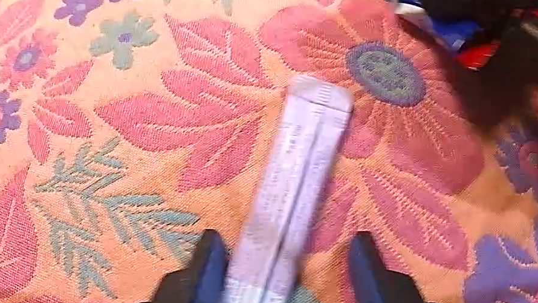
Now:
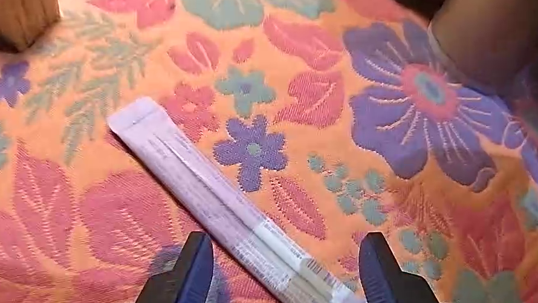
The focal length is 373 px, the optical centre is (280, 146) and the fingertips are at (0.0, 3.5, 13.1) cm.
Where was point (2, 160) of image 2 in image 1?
[152, 35]
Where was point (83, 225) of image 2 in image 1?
[270, 51]
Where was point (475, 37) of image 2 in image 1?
out of view
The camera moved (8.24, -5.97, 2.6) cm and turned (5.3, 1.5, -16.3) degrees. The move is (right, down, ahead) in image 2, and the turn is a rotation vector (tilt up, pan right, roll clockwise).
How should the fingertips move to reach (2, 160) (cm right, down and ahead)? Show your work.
Match in image 1: (152, 35)
Lens distortion: too large to triangulate
Depth by eye ≈ 14.1 cm
Right of the camera ≈ -13.2 cm
Down from the camera ≈ 0.7 cm
Offset = (right, down, depth) − fingertips = (-13.2, 0.7, 14.1) − (0.0, 3.5, 13.1) = (-13.2, -2.8, 1.0) cm
Between the fingers? no
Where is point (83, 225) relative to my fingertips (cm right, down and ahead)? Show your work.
Match in image 1: (270, 51)
Lens distortion: too large to triangulate
Depth by eye ≈ 13.6 cm
Right of the camera ≈ -8.2 cm
Down from the camera ≈ 3.3 cm
Offset = (right, down, depth) − fingertips = (-8.2, 3.3, 13.6) − (0.0, 3.5, 13.1) = (-8.2, -0.2, 0.5) cm
Between the fingers? no
